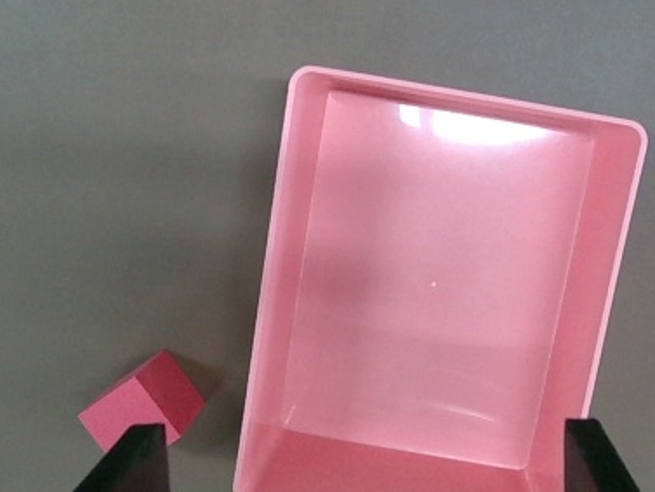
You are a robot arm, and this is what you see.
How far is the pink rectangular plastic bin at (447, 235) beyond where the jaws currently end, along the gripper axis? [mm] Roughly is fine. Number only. 387
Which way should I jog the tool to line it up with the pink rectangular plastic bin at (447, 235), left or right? right
